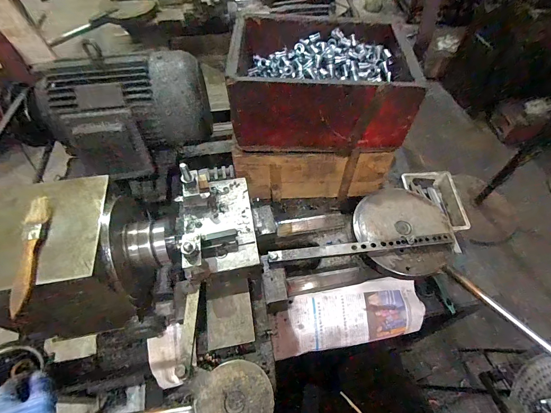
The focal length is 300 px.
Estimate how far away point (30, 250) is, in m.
0.336
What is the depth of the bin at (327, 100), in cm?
62.3
